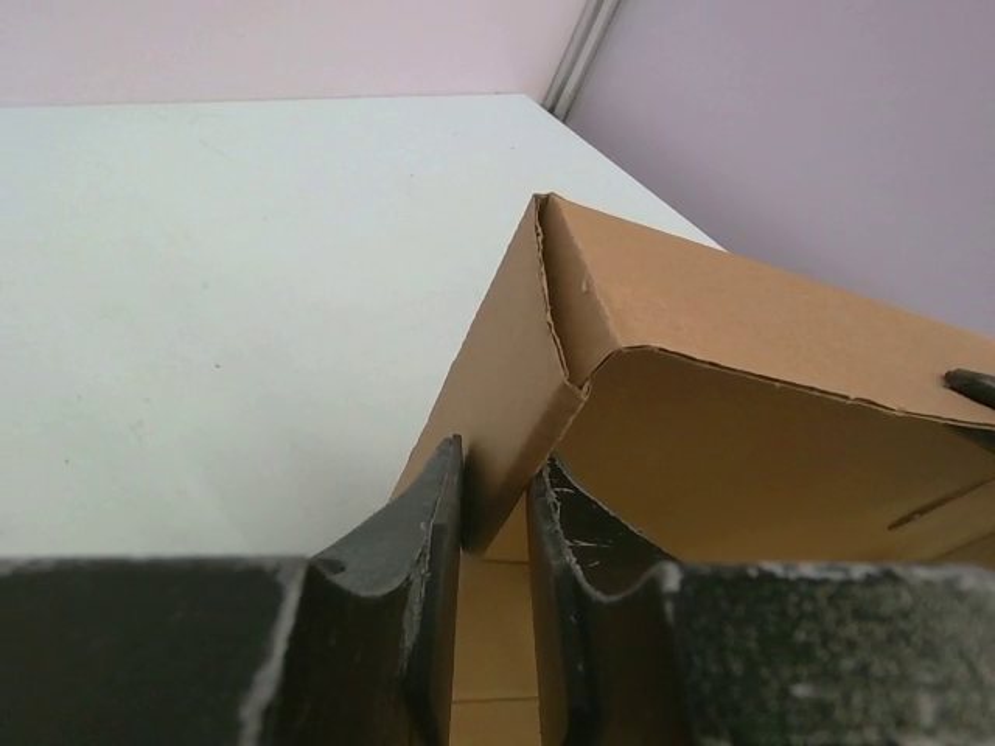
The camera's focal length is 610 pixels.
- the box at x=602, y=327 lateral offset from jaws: 2.0cm right
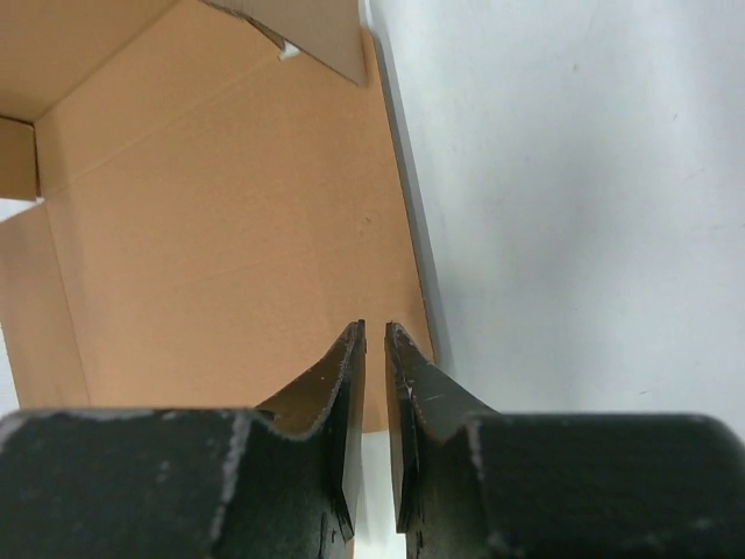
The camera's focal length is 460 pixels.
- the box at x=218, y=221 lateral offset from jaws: 8.5cm left
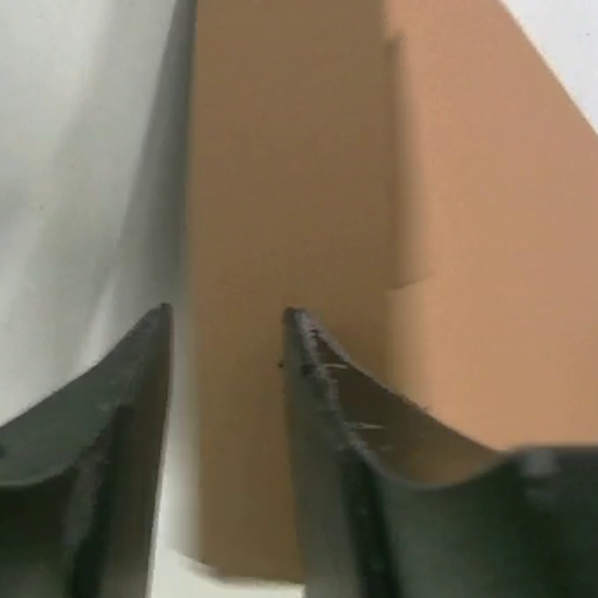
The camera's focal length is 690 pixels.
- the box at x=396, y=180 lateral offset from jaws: 3.9cm right
